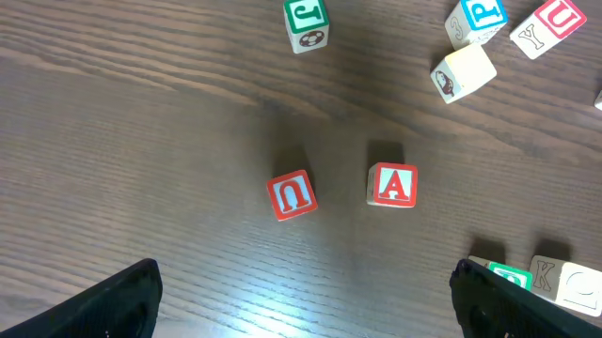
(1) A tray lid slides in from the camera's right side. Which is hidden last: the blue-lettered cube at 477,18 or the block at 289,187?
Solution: the block
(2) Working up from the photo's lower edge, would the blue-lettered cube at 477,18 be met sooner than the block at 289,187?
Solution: no
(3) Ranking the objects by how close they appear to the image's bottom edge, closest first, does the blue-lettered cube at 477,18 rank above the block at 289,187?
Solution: no
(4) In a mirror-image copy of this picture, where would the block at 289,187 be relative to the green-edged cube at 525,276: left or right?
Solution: right
